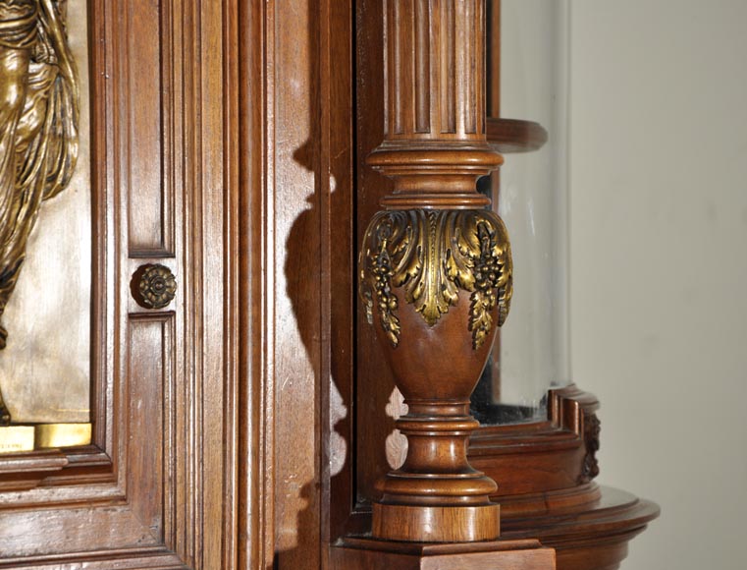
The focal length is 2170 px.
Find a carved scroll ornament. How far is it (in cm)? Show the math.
Pixel: (436, 266)
Endpoints: (361, 264), (510, 270)
Size in the image = √((510 − 361)² + (270 − 264)²) = 149 px
True size ≈ 9.9 cm
Depth = focal length × true size / size in the image = 2170 × 9.9 / 149 = 144.2 cm
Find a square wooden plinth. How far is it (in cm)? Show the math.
Pixel: (440, 555)
Endpoints: (330, 555), (554, 557)
Size in the image = √((554 − 330)² + (557 − 555)²) = 224 px
True size ≈ 14.7 cm
Depth = focal length × true size / size in the image = 2170 × 14.7 / 224 = 142.4 cm
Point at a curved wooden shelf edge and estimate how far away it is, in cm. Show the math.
Pixel: (514, 135)
Endpoints: (486, 132), (547, 139)
Size in the image = √((547 − 486)² + (139 − 132)²) = 61 px
True size ≈ 4.7 cm
Depth = focal length × true size / size in the image = 2170 × 4.7 / 61 = 167.2 cm
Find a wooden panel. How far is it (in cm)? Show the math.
Pixel: (150, 414)
Endpoints: (150, 315), (156, 540)
Size in the image = √((156 − 150)² + (540 − 315)²) = 225 px
True size ≈ 15.3 cm
Depth = focal length × true size / size in the image = 2170 × 15.3 / 225 = 147.6 cm
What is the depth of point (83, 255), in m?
1.48
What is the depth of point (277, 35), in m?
1.51
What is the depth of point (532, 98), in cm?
167.1
